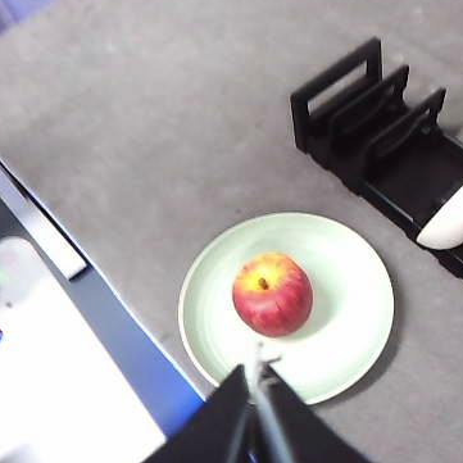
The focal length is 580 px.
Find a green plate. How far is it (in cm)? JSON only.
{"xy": [326, 355], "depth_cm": 52.4}
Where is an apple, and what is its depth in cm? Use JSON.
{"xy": [272, 294], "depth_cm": 49.7}
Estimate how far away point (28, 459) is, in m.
0.52
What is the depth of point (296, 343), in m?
0.54
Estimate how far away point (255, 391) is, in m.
0.11
